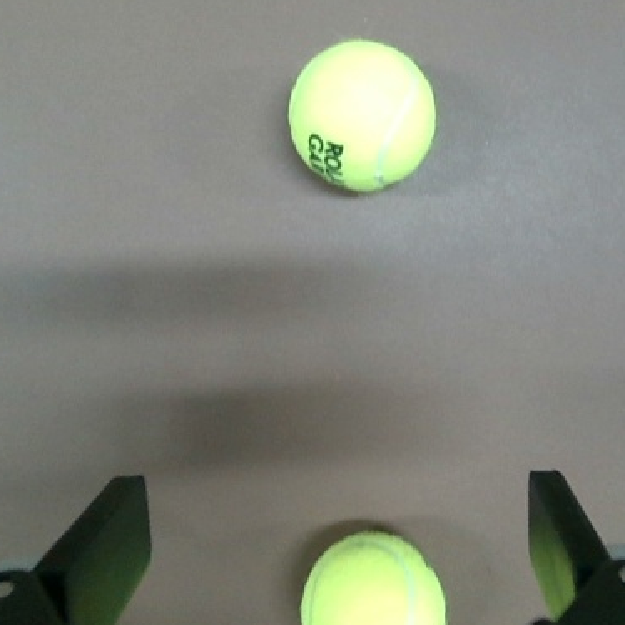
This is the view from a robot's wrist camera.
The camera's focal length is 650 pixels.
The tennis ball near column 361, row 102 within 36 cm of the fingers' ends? yes
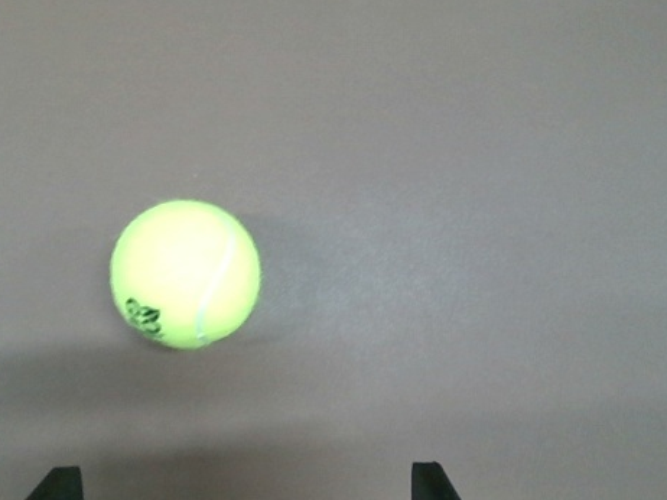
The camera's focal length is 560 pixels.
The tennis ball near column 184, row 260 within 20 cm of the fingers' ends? yes
